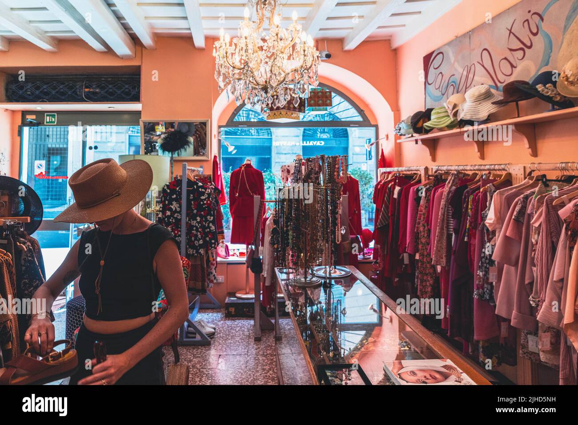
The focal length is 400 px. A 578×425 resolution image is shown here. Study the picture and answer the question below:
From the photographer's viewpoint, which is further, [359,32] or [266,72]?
[359,32]

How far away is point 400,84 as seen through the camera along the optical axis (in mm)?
5219

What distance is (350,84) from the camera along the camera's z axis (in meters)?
5.75

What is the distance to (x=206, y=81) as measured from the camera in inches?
202

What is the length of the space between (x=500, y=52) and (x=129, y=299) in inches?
131

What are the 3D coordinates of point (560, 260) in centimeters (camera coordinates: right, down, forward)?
(140, 25, 208)

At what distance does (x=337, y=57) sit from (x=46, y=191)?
4393mm

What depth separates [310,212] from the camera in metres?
2.68

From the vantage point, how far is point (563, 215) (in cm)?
209

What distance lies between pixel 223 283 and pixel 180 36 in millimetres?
3161

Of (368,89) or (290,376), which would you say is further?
(368,89)

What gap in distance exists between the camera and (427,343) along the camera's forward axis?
1.64 metres

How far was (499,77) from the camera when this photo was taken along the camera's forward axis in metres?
3.30

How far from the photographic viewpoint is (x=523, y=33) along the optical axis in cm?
299

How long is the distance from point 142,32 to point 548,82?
3976 mm

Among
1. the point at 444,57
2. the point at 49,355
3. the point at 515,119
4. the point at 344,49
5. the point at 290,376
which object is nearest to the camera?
the point at 49,355

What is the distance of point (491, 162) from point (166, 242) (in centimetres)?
298

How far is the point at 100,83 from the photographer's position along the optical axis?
531 cm

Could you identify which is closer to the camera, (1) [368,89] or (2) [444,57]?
(2) [444,57]

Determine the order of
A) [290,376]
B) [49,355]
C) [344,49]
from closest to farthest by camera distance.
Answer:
[49,355], [290,376], [344,49]

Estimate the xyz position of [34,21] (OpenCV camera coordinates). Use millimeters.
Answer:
(-2751, -2071, 4375)

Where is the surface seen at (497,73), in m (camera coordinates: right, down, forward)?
(1.72, -1.14, 3.33)

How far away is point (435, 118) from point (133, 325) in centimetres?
324
